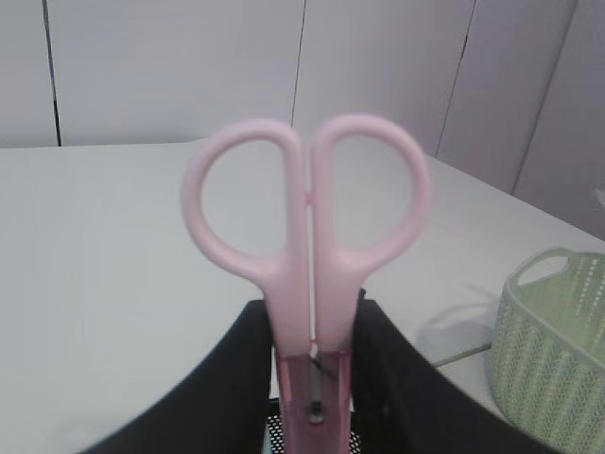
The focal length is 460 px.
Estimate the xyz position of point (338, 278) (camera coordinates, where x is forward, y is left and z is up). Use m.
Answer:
(0.103, -0.008, -0.015)

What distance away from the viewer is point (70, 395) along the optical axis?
30.6 cm

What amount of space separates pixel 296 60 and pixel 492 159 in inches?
25.60

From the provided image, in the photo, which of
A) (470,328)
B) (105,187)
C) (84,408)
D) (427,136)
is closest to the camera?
(84,408)

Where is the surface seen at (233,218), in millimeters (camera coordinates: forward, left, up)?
(562, 84, -8)

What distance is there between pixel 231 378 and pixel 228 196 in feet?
1.79

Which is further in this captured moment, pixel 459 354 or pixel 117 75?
pixel 117 75

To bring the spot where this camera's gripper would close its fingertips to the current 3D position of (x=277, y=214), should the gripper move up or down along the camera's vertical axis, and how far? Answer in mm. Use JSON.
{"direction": "up", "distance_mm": 28}

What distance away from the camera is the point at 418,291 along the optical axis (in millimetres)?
467

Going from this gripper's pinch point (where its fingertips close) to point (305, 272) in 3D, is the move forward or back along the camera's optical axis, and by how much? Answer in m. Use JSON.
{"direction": "back", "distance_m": 0.018}

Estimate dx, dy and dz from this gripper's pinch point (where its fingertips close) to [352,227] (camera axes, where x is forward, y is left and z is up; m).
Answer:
(0.458, -0.059, 0.012)

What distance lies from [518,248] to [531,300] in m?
0.24

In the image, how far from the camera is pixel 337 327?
0.11m

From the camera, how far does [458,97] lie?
1.08 m

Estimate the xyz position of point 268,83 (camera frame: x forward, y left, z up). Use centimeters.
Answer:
(84.8, 6.3, 23.3)

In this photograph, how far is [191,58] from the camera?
2.514ft

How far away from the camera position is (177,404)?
0.241ft

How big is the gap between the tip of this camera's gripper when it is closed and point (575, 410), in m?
0.23

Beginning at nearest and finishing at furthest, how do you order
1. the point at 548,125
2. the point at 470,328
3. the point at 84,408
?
the point at 84,408
the point at 470,328
the point at 548,125

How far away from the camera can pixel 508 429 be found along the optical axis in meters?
0.07

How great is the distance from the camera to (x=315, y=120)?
3.047 ft

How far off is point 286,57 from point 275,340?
2.619ft

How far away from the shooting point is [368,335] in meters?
0.10

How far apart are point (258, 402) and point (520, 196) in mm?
1371

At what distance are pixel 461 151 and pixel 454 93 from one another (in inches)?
6.36

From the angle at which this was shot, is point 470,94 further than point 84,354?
Yes
